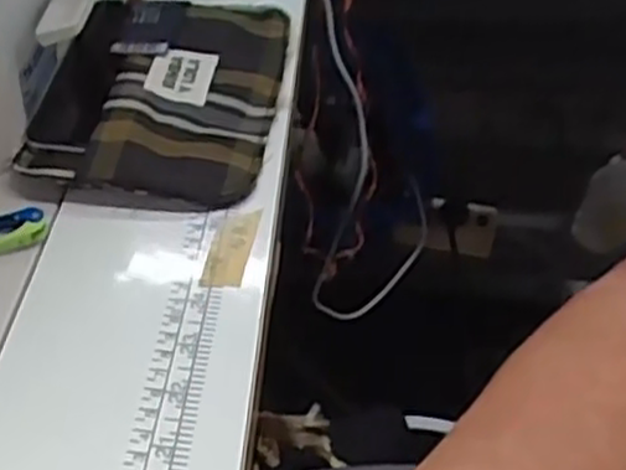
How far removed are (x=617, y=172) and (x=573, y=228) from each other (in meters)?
0.11

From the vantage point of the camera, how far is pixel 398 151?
1.19m

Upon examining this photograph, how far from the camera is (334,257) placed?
0.79 metres

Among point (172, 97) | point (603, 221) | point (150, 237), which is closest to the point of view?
point (150, 237)

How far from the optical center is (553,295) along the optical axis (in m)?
1.15

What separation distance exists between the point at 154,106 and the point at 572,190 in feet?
3.31

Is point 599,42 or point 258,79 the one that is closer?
point 258,79

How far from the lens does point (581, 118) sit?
1.31m

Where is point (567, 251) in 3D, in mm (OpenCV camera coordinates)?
(311, 20, 1179)

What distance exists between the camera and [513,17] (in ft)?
3.96

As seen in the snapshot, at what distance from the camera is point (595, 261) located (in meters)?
1.18

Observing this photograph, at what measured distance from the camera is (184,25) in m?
0.52

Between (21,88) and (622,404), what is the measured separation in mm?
312

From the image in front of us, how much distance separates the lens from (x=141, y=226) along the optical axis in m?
0.42

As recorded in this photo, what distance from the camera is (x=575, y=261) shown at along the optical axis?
1166mm

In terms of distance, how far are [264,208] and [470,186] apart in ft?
2.92

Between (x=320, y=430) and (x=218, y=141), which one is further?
(x=320, y=430)

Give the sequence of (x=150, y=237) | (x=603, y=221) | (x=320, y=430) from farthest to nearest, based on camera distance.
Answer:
(x=603, y=221)
(x=320, y=430)
(x=150, y=237)

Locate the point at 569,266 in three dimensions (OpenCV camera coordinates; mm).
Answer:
(309, 38, 1160)

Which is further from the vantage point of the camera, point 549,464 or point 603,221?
point 603,221

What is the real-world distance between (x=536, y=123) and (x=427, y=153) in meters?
0.18

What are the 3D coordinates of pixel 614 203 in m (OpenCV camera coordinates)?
(0.351, -0.037, 1.132)

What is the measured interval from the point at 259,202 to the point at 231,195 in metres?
0.01
